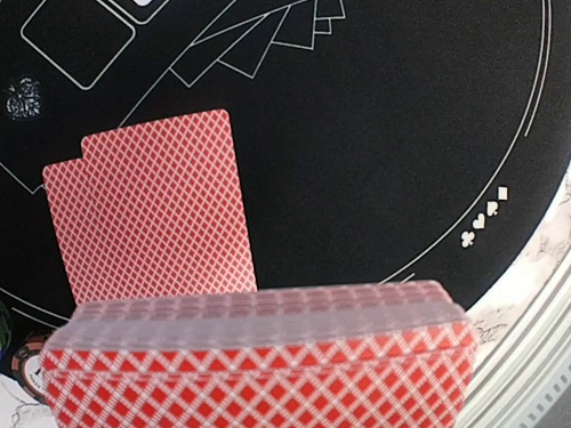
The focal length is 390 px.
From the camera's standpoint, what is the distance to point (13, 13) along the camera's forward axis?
124 mm

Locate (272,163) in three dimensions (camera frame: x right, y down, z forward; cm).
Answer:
(-0.5, -2.1, 16.1)

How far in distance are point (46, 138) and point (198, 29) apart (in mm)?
79

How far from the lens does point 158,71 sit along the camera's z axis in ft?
0.471

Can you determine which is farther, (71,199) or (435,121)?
(435,121)

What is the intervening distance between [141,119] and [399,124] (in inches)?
4.42

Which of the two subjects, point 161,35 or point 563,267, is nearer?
point 161,35

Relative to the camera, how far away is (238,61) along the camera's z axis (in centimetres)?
14.9

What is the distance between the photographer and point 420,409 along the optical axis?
5.0cm

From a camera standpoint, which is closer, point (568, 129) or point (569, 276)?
point (568, 129)

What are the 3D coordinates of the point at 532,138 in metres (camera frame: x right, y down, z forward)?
(0.139, -0.043, 0.183)

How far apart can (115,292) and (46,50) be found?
11.2cm

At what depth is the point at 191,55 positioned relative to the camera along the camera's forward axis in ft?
0.475

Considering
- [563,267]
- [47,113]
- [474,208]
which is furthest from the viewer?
[563,267]

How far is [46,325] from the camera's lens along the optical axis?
0.157 meters

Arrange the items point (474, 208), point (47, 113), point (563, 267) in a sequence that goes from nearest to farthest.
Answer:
point (47, 113) < point (474, 208) < point (563, 267)

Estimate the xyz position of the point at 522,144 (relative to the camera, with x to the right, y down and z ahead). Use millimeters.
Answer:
(130, -39, 183)

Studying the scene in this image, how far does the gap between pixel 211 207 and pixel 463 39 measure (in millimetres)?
145

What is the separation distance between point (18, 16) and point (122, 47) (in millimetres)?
54

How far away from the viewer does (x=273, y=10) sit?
0.147 meters

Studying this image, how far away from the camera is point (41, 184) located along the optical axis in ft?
0.470

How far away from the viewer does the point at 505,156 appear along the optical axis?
182 millimetres

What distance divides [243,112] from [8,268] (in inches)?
5.17
